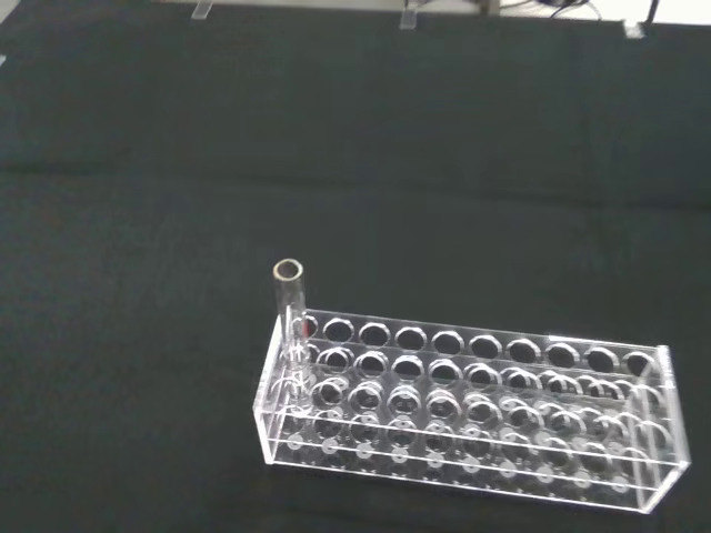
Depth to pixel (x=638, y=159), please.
66.7 cm

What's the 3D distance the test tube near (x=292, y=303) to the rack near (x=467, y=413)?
14.2 cm

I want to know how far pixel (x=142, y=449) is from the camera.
46.9 cm

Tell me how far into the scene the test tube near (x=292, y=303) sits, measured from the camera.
38.8 cm

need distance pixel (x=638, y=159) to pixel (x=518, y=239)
17.0 cm

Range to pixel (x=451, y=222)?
61.1 cm

